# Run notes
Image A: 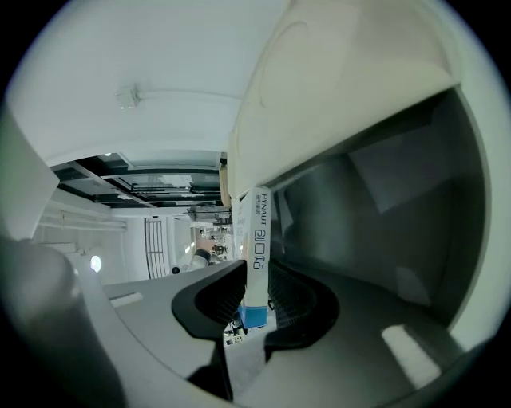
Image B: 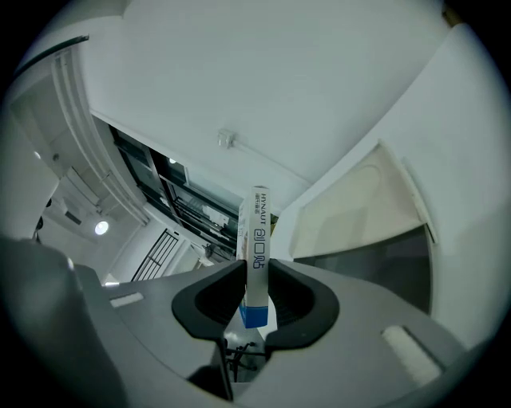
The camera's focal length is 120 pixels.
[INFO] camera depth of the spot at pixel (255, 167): 0.66 m
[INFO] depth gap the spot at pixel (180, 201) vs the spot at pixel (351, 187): 2.23 m
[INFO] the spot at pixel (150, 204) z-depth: 3.74 m
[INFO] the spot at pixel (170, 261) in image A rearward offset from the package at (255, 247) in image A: 3.58 m
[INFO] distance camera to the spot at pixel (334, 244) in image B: 0.15 m
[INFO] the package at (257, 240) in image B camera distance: 0.10 m
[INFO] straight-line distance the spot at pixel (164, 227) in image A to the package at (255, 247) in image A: 5.14 m
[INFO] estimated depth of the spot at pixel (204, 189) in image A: 2.27 m
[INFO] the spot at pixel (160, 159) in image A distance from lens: 1.23 m
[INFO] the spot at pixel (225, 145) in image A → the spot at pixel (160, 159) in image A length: 1.17 m
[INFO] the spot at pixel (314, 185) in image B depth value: 0.52 m
